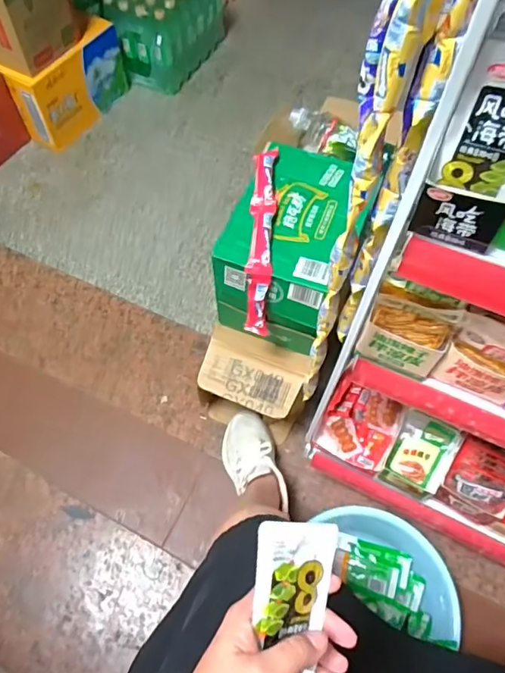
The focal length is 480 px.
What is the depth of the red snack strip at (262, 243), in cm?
76.7
